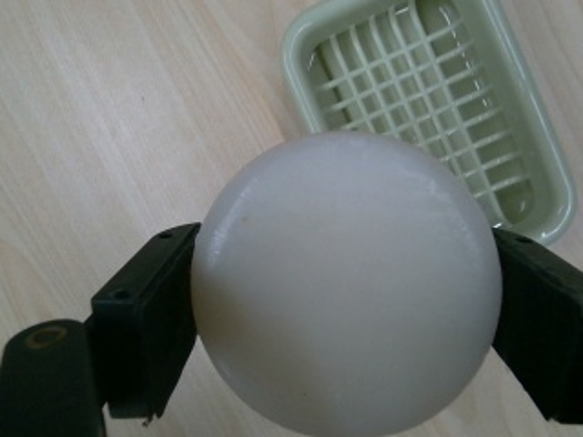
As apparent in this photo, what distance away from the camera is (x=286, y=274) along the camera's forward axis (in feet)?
0.25

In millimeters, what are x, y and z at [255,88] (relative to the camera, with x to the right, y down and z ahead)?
(-17, -61, 185)

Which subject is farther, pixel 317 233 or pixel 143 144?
pixel 143 144

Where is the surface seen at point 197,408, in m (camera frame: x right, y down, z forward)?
(-0.048, 0.097, 0.201)

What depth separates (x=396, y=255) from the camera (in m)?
0.07

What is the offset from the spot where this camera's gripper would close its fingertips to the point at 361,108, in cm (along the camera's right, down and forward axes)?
(1.9, -5.4, 5.7)

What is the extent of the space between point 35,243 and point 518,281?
0.21 metres

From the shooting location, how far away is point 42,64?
7.62 inches

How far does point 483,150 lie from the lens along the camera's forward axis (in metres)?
0.17

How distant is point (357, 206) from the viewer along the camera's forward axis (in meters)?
0.07

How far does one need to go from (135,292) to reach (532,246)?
0.08 m

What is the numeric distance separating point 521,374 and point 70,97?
0.698 feet

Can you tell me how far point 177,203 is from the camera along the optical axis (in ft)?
0.64

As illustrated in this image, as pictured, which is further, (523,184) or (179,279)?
(523,184)

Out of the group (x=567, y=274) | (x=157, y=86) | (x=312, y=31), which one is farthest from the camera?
(x=157, y=86)

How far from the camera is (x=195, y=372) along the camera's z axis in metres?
0.20

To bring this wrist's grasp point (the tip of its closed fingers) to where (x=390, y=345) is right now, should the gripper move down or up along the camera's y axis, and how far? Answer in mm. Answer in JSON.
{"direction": "down", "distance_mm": 18}

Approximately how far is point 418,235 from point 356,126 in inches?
4.15

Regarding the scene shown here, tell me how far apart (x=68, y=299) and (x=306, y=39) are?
17.0 centimetres

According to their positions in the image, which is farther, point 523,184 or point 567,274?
point 523,184

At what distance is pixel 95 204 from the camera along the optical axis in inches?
7.76

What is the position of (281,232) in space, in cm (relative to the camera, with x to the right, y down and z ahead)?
(-0.2, 0.3, 7.6)

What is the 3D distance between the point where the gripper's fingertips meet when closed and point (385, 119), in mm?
82

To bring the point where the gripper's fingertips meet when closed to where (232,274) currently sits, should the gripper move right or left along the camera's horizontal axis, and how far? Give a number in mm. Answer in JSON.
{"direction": "left", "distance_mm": 22}

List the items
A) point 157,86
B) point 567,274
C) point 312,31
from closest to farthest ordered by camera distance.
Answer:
point 567,274 → point 312,31 → point 157,86

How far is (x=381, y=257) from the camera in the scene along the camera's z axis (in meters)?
0.07
